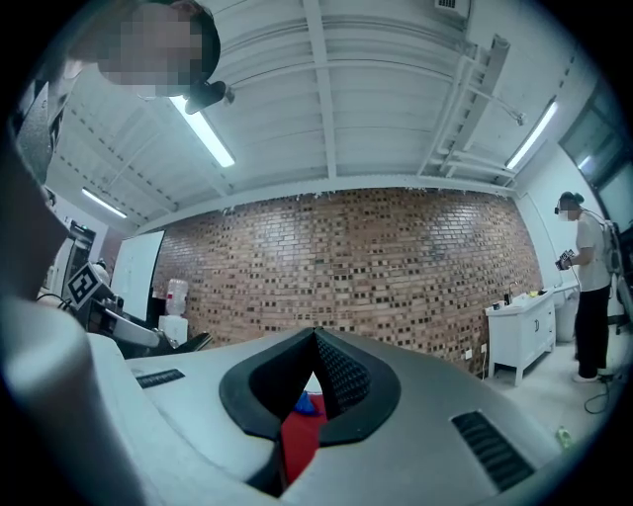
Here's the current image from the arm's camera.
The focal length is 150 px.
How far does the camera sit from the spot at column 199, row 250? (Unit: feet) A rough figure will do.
8 feet
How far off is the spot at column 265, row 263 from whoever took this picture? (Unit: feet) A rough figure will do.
7 feet
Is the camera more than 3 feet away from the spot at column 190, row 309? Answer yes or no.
yes
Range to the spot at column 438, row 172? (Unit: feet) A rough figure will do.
8 feet
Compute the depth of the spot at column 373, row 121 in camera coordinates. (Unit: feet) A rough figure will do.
6 feet
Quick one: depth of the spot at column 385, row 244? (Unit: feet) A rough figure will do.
6 feet
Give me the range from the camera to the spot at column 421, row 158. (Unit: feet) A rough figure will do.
7 feet
